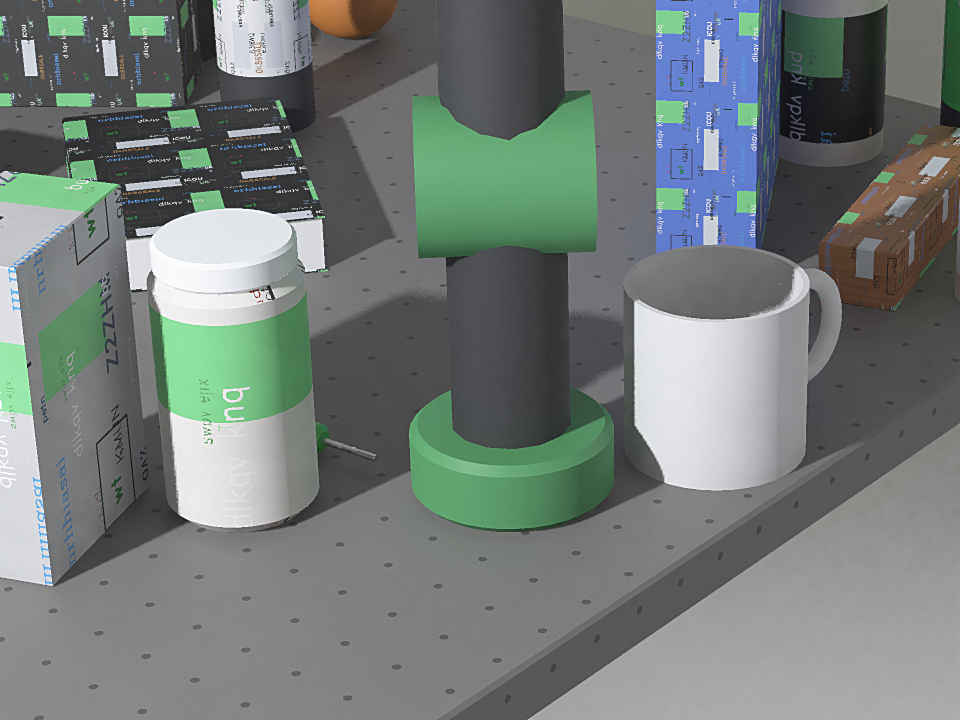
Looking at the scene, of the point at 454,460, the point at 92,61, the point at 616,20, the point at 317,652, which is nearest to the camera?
the point at 317,652

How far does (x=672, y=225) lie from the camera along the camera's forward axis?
1.490 meters

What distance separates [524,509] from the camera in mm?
1251

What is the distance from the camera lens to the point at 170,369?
123.6cm

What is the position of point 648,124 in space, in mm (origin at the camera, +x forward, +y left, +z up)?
(1717, -106, 149)

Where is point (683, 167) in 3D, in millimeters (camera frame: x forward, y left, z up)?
(1474, -110, 104)

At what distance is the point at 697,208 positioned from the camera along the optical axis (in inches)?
58.39

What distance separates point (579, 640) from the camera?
118.6 cm

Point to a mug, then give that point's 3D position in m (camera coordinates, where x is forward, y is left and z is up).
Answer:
[721, 371], at (1.262, -0.112, -0.005)

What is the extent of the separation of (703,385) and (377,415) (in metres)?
0.188

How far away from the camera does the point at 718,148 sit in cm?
146.6

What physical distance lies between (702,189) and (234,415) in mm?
356

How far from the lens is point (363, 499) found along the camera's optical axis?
1.293 metres

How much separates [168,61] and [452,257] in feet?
1.887

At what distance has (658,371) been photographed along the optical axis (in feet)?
4.182

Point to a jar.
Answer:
(233, 369)

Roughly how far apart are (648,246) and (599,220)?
0.155 feet

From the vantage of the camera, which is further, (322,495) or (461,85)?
(322,495)

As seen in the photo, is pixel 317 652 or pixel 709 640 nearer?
pixel 317 652
